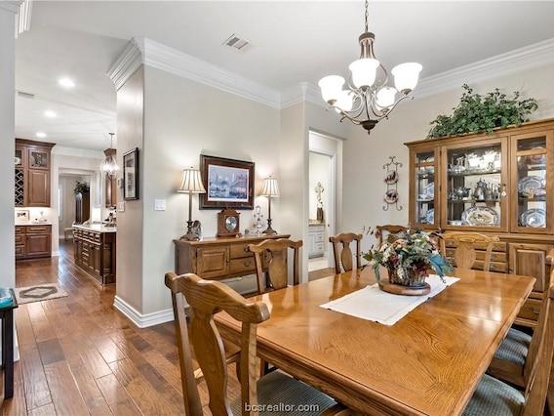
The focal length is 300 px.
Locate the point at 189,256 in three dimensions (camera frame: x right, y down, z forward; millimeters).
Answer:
(-877, 486, 3041)

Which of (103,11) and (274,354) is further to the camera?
(103,11)

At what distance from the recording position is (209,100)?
3.60 meters

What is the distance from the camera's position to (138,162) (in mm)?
3148

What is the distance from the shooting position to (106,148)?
772 centimetres

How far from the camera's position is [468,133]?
3150 millimetres

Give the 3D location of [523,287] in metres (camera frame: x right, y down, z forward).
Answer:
(1.51, 0.49, 1.82)

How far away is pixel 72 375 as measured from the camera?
85.1 inches

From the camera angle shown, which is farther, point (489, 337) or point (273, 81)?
point (273, 81)

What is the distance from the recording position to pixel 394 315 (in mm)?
1353

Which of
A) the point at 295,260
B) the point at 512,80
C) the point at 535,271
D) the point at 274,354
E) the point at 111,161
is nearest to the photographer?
the point at 274,354

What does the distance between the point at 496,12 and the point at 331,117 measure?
7.38 ft

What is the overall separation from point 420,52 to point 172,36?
8.27 ft

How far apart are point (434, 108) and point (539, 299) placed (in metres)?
2.38

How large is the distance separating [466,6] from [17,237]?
862 cm

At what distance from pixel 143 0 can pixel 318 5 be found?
54.9 inches

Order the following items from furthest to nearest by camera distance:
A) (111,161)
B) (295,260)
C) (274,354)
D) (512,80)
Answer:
(111,161) > (512,80) > (295,260) > (274,354)

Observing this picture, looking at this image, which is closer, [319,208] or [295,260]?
[295,260]

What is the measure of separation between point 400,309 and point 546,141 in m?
2.51

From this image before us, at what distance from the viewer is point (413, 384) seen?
833 millimetres

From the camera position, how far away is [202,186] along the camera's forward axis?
10.8 ft

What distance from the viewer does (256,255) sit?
76.1 inches

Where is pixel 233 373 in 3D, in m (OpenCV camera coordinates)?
(-0.31, 1.19, 2.17)
